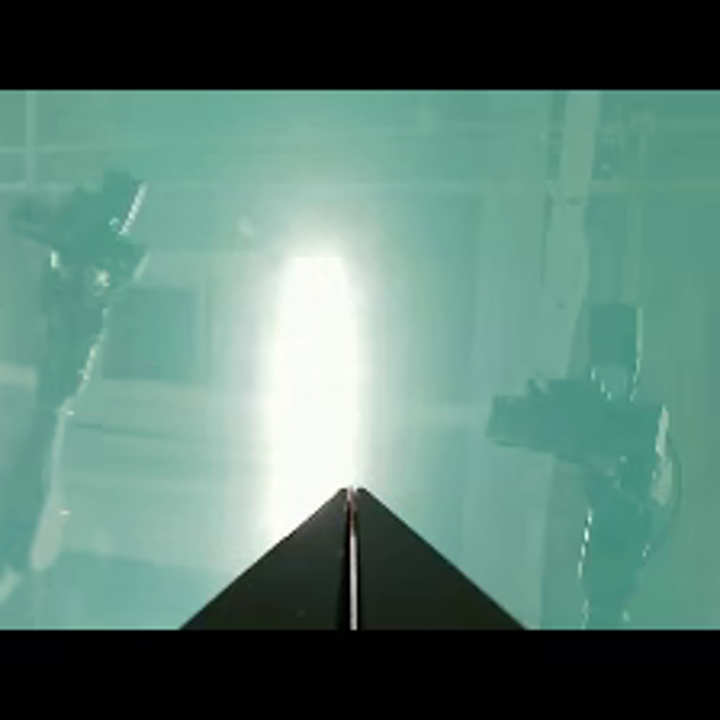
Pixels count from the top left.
If you measured straight from pixel (258, 464) to pixel (564, 519) with a ruler, what would you get?
Options: 43 mm | 80 mm | 148 mm
148 mm
Pixel (634, 512) or pixel (210, 535): which one is nearer the camera?
Options: pixel (634, 512) | pixel (210, 535)
pixel (634, 512)
Which one is closer up, pixel (503, 351) or pixel (101, 519)?
Options: pixel (503, 351) | pixel (101, 519)
pixel (503, 351)
Work out how far pixel (634, 512) is from pixel (210, 535).
Options: 417 mm | 203 mm
203 mm
Compute the depth of pixel (564, 519) in camera coordinates.
Options: 338 mm | 669 mm
338 mm
Compute the depth of pixel (368, 355) in camera coordinates.
Options: 354 mm | 167 mm | 37 mm | 79 mm
354 mm
